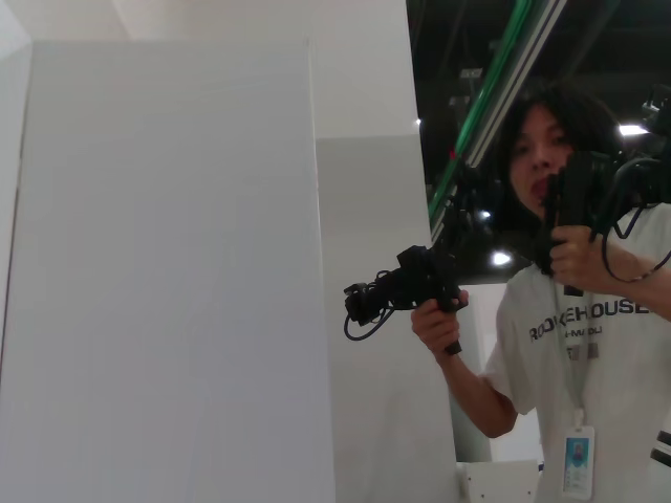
**Does the point at (262, 351) appear closer to the camera than the person near (571, 315) in this picture? Yes or no? It may not be in the frame, in which case answer "NOT_FOUND".**
yes

**As seen in the photo, which lies farther from the camera: the point at (613, 254) or the point at (403, 323)?**
The point at (403, 323) is farther.

